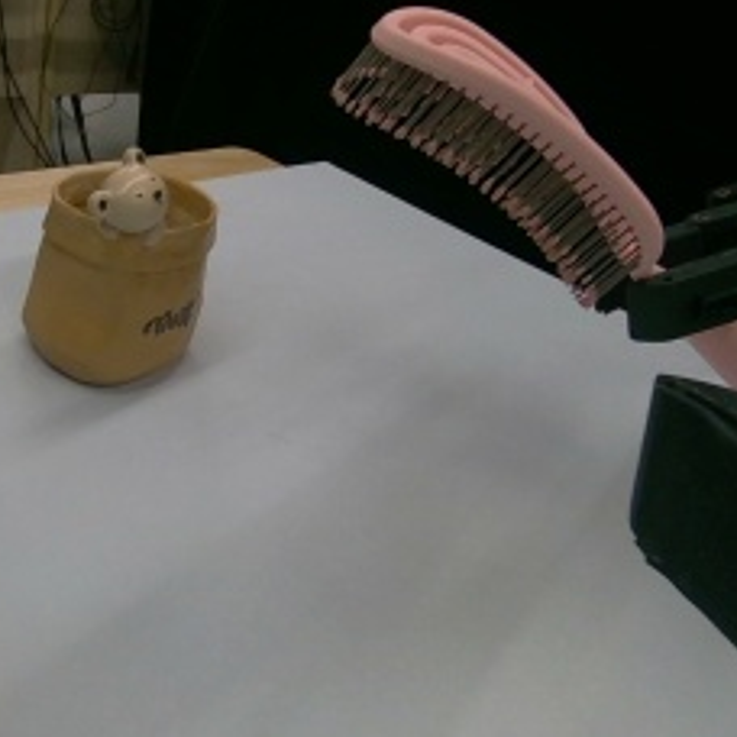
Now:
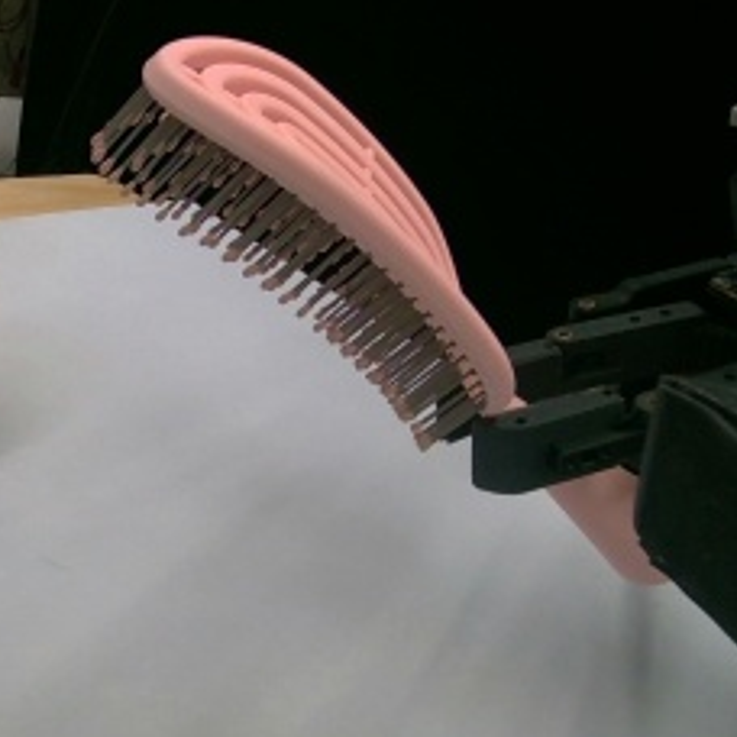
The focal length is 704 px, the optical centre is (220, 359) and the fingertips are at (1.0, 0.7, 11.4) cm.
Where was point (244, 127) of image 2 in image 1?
[454, 61]
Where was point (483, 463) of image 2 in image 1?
[637, 316]
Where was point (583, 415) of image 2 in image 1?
[721, 270]
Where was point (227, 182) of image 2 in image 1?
[433, 108]
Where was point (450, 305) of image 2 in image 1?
[612, 176]
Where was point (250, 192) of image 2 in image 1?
[450, 113]
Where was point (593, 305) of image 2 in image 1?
[728, 192]
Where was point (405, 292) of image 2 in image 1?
[571, 174]
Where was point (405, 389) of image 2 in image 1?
[572, 251]
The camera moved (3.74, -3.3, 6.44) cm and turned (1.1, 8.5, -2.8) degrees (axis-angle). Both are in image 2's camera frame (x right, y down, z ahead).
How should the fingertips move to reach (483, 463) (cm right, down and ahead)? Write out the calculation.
Same point in image 1: (637, 316)
Lens distortion: small
With the camera's turn undone = (637, 316) rotated by (-1.1, -8.5, 2.8) degrees = (507, 349)
Shift in y = 349 - 463 = -114 px
Pixels from centre = 349 - 359 = -10 px
Depth = (focal length · move down - pixels from centre · move ahead) / shift = (704 · (-3.3) - (-10) · 6.44) / (-114) = (-2323.2 - (-64.4)) / (-114) = -2258.8 / (-114) = 19.8 cm
Right of the camera = (x - centre x) · depth / focal length = (483 - 220) · 19.8 / 704 = 7.4 cm
Down from the camera = (y - centre y) · depth / focal length = (463 - 359) · 19.8 / 704 = 2.9 cm
From the fingertips = (right, down, depth) - fingertips = (7.4, 2.9, 19.8) - (1.0, 0.7, 11.4) = (6.4, 2.2, 8.4) cm
If I closed now, would that point be between the fingertips? no
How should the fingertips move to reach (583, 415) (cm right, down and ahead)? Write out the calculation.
Same point in image 1: (721, 270)
Lens distortion: small
With the camera's turn undone = (721, 270) rotated by (-1.1, -8.5, 2.8) degrees = (580, 311)
Shift in y = 311 - 415 = -104 px
Pixels from centre = 311 - 359 = -48 px
Depth = (focal length · move down - pixels from centre · move ahead) / shift = (704 · (-3.3) - (-48) · 6.44) / (-104) = (-2323.2 - (-309.12)) / (-104) = -2014.08 / (-104) = 19.4 cm
Right of the camera = (x - centre x) · depth / focal length = (583 - 220) · 19.4 / 704 = 10.0 cm
Down from the camera = (y - centre y) · depth / focal length = (415 - 359) · 19.4 / 704 = 1.5 cm
From the fingertips = (right, down, depth) - fingertips = (10.0, 1.5, 19.4) - (1.0, 0.7, 11.4) = (9.0, 0.8, 8.0) cm
If I closed now, would that point be between the fingertips? no
